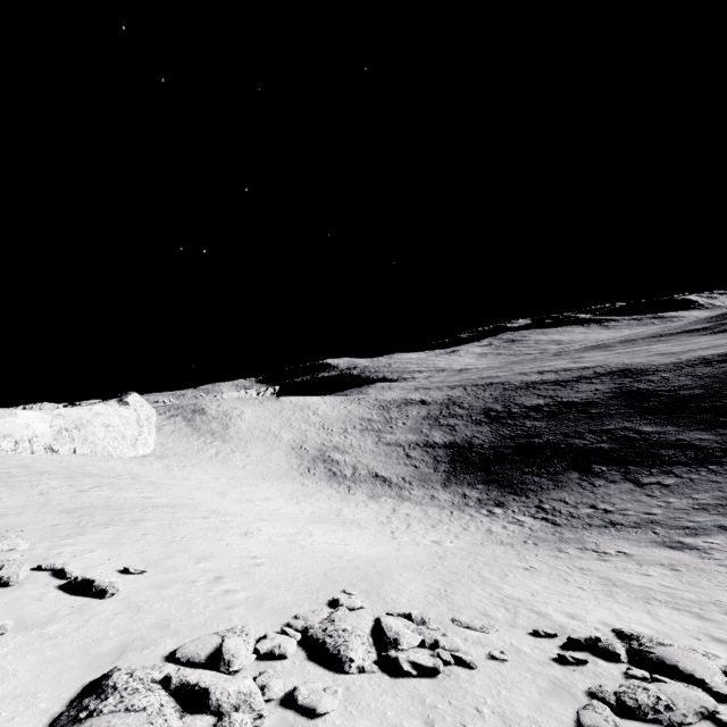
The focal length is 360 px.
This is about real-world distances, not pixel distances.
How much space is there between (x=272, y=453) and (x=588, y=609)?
4761 centimetres

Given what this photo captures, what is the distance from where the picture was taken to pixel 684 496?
2845cm

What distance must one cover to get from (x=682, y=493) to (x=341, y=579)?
99.2 ft

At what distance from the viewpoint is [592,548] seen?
23406 mm

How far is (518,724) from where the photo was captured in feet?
22.4

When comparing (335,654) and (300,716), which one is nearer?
(300,716)

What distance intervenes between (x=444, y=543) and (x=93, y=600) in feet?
74.4

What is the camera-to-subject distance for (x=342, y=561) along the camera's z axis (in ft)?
56.8

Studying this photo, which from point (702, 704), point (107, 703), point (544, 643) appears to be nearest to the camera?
point (107, 703)

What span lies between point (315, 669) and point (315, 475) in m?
43.2

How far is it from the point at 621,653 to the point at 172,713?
35.2ft

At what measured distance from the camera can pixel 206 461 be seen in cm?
4681

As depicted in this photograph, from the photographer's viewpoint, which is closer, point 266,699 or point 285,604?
point 266,699

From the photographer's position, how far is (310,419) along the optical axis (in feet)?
245

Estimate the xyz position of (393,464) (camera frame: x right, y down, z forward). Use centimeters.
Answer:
(447, 1493, 5397)

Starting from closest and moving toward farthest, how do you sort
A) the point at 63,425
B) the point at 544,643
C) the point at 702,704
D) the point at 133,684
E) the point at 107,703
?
the point at 107,703 < the point at 133,684 < the point at 702,704 < the point at 544,643 < the point at 63,425

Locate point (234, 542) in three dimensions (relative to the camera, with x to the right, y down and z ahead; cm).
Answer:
(-594, 824, 1673)

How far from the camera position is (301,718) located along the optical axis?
6402mm

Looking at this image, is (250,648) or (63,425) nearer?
(250,648)

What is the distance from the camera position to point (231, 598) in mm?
11039

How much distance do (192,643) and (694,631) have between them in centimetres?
1482

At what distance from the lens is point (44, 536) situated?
512 inches

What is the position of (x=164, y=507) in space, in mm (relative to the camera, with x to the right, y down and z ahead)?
(-11243, 8104, 20500)
